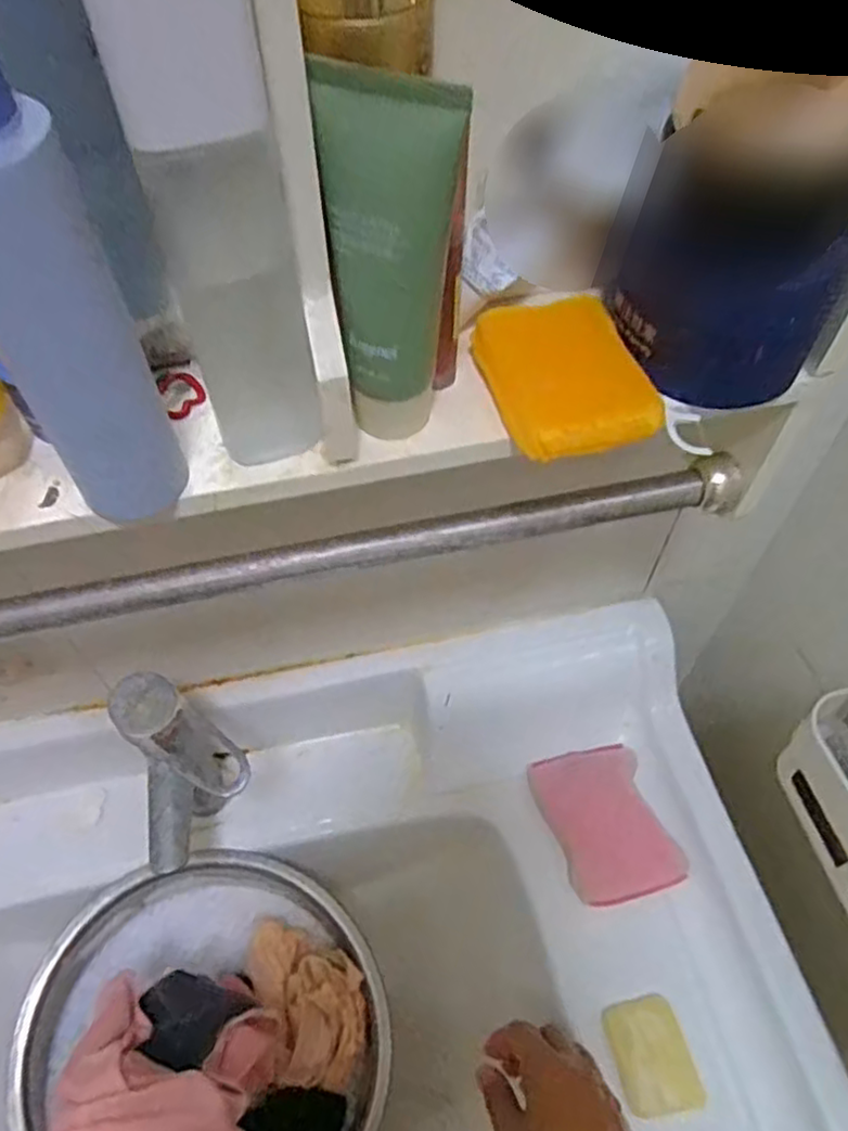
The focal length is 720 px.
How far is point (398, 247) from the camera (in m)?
0.238
